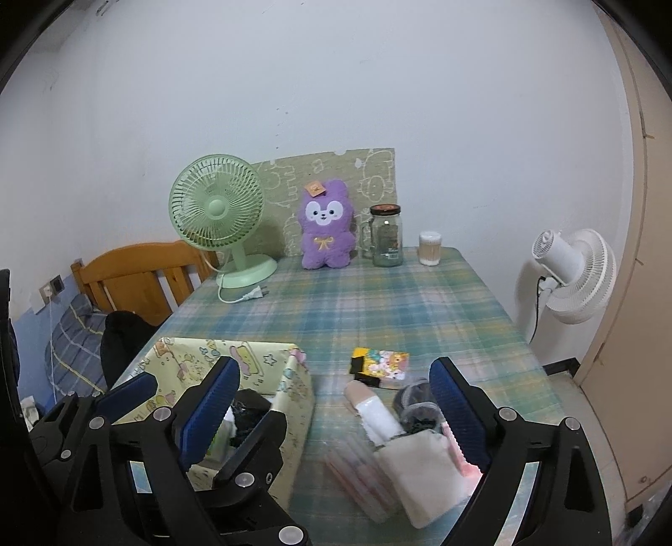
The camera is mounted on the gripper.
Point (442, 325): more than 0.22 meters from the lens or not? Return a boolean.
True
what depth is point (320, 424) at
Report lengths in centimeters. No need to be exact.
~28 centimeters.
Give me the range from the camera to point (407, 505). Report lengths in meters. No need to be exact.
~0.15 meters.
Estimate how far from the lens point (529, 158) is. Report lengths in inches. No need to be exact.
~21 inches.
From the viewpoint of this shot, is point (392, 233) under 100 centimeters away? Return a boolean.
True
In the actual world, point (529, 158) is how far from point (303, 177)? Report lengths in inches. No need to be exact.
~27 inches.
